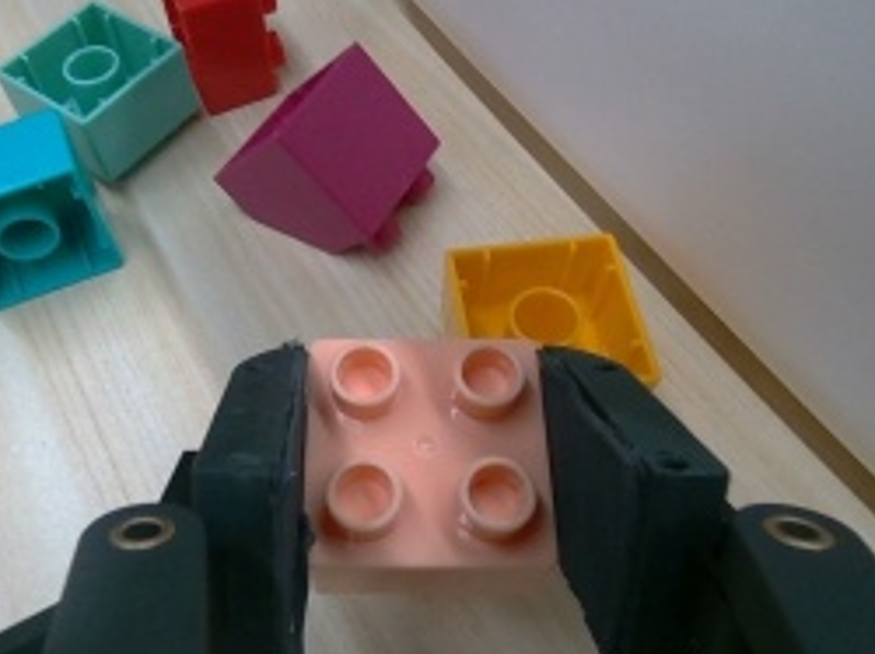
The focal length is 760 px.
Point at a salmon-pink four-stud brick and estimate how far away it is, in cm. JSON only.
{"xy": [425, 438], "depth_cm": 9.8}
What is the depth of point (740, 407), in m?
0.147
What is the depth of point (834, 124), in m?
0.100
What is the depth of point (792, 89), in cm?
10.3
